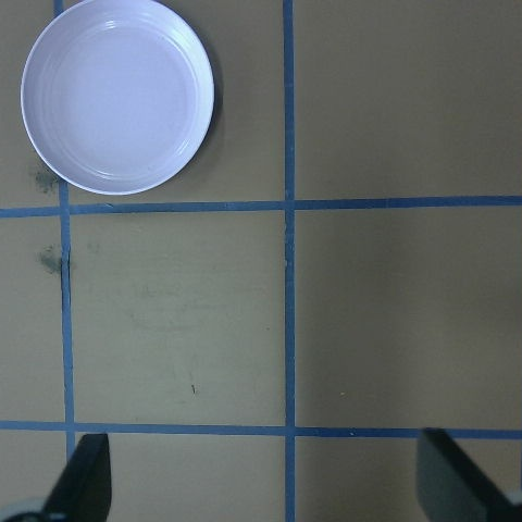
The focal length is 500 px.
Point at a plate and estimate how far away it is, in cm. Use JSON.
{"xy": [120, 91], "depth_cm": 52.4}
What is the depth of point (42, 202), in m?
0.541
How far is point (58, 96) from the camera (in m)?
0.526
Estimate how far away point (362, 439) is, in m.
0.523
